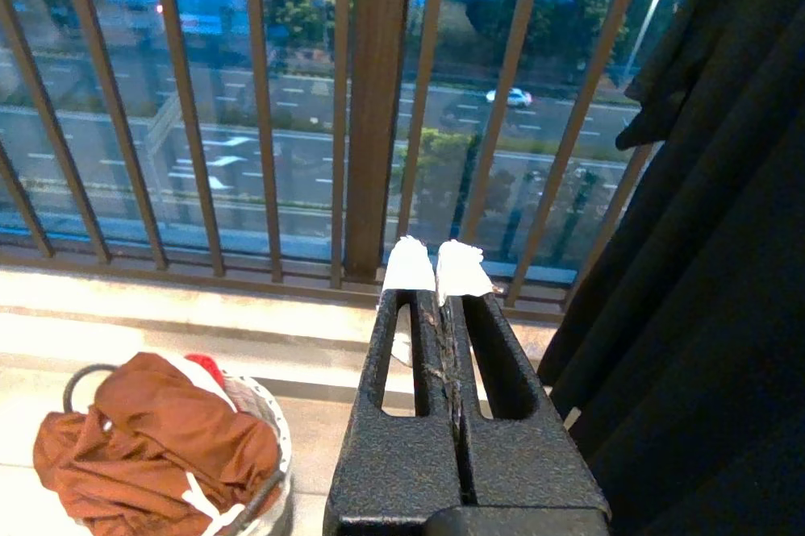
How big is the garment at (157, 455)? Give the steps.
Actual span ≈ 28.2 cm
Opposite edges: (103, 381), (208, 526)
Apparent span = √((208 − 103)² + (526 − 381)²) = 179 px
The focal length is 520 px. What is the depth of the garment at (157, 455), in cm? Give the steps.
Depth = focal length × actual span / apparent span = 520 × 28.2 / 179 = 81.9 cm
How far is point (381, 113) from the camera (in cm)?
88.2
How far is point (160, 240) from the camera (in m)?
1.133
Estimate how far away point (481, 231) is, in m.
1.068
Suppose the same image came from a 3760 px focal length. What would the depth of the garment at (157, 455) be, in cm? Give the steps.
Depth = focal length × actual span / apparent span = 3760 × 28.2 / 179 = 592.4 cm
